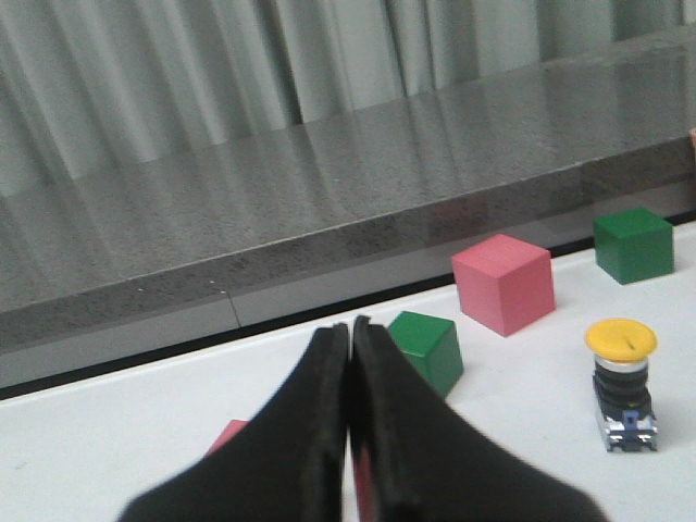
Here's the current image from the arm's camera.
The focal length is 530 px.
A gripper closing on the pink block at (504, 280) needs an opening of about eighty millimetres.
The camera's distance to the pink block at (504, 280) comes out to four hundred thirty-eight millimetres.
